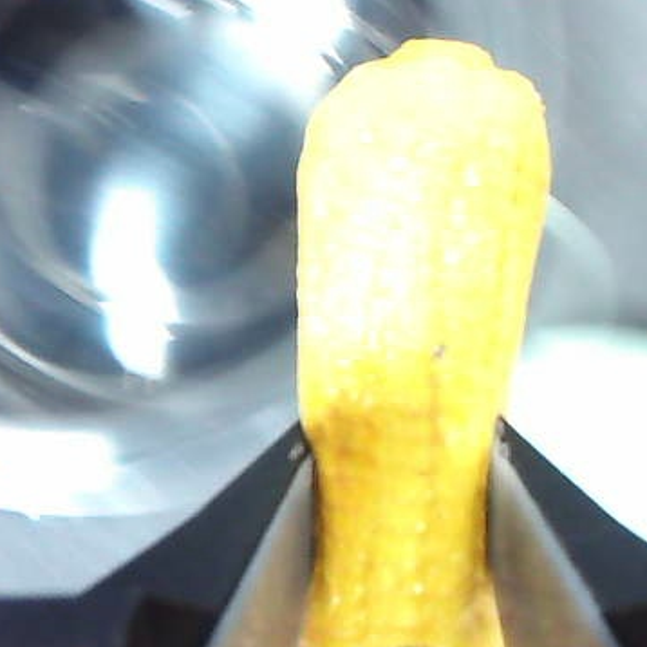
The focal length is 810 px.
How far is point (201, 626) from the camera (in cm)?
7.3
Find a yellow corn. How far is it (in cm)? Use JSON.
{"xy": [425, 165], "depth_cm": 10.9}
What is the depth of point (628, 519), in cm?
34.1
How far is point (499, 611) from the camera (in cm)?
11.4
